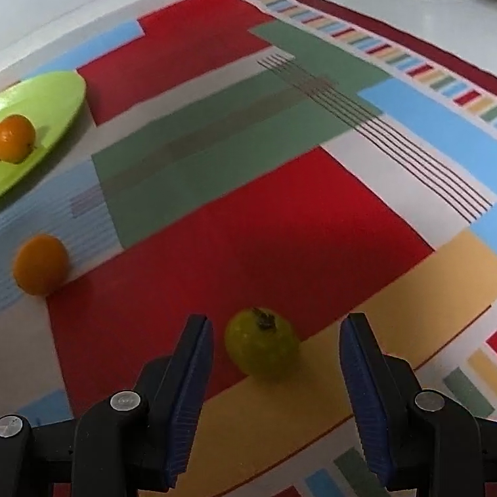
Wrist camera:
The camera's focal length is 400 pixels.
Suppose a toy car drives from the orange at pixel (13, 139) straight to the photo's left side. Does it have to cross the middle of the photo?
no

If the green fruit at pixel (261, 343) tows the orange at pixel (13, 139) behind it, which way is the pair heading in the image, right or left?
right

